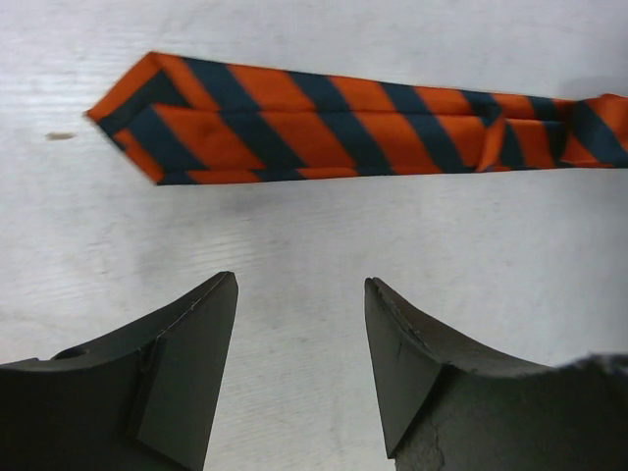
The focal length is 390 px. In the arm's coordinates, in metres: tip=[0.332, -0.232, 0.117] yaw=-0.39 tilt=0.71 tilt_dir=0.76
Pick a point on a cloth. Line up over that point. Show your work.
Cloth: at (192, 120)
Where the gripper would land: (252, 229)
Offset right in the picture: about -0.032 m
Offset up in the picture: about 0.065 m
Picture right, in the arm's axes = (cos(yaw), sin(yaw)) = (cos(-0.39), sin(-0.39)) = (0.925, -0.380)
Picture up, in the arm's axes = (-sin(yaw), cos(yaw)) = (0.380, 0.925)
Move = offset right * picture right + offset up * picture up = -0.032 * (0.925, -0.380) + 0.065 * (0.380, 0.925) = (-0.005, 0.072) m
Goal = tip + move = (0.332, -0.232) + (-0.005, 0.072) = (0.327, -0.160) m
Distance to move = sqrt((-0.005)^2 + 0.072^2) = 0.072 m
Lined up before moving (within 0.02 m)? 0.072 >= 0.02, so no
